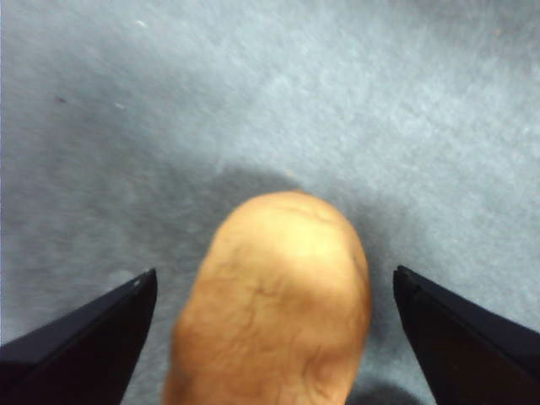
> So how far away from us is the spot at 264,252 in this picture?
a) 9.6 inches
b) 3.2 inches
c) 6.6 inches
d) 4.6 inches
d) 4.6 inches
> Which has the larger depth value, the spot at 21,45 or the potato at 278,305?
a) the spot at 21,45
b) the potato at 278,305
a) the spot at 21,45
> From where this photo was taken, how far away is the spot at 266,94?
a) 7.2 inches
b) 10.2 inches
a) 7.2 inches
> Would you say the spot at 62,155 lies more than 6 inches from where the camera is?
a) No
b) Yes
b) Yes
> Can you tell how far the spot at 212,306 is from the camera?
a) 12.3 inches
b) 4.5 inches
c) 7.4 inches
b) 4.5 inches
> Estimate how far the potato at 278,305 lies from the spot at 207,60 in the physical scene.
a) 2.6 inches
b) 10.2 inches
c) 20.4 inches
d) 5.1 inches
d) 5.1 inches
